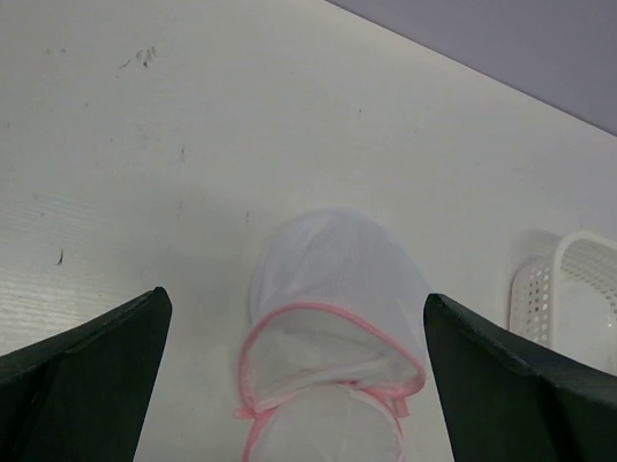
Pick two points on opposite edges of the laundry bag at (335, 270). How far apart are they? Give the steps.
Real span ≈ 17.8 cm
Edge pixels: (335, 210), (335, 381)
Span in pixels = 381 - 210 = 171 px
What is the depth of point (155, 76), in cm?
44.2
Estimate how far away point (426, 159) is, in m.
0.572
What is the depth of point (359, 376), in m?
0.430
